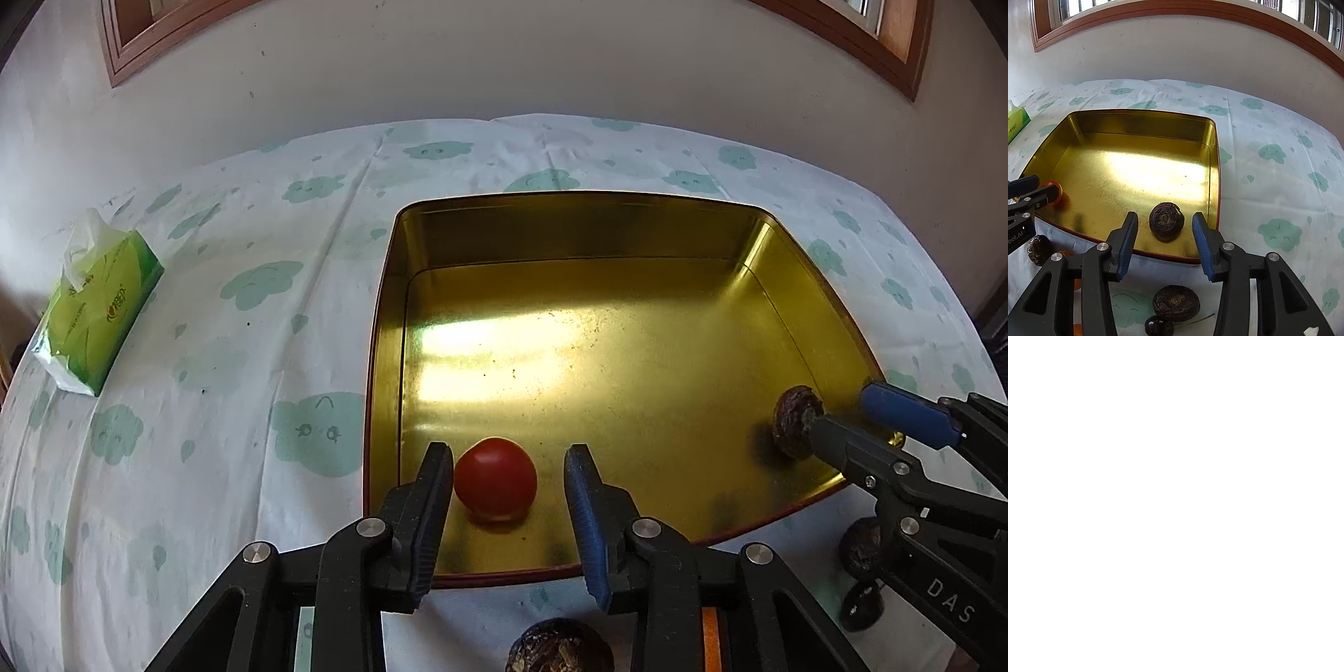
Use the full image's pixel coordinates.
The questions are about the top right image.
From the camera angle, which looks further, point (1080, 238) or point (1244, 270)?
point (1080, 238)

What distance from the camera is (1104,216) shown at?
0.163 m

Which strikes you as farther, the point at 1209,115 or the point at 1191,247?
the point at 1209,115

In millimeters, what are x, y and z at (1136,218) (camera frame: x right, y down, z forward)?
(-29, 36, 109)

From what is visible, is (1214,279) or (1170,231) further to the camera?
(1170,231)

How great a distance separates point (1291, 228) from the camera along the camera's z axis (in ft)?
0.522

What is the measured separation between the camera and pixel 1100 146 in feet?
0.765

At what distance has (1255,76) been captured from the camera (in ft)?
1.398

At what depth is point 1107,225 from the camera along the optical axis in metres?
0.157

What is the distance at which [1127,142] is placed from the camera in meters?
0.238

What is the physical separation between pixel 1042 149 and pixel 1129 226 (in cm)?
18.8

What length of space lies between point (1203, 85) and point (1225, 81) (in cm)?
15.1

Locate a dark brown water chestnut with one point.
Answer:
(1166, 221)

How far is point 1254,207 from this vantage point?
0.179 meters

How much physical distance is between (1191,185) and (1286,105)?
0.543 meters

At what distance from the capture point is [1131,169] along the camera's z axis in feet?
0.678

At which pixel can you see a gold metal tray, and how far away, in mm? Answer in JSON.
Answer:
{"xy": [1139, 165], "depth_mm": 211}

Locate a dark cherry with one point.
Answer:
(1156, 326)

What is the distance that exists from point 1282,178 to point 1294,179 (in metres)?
0.029

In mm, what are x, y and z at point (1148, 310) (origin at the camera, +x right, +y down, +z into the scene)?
(-23, 133, 103)

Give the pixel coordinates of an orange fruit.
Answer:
(1076, 284)
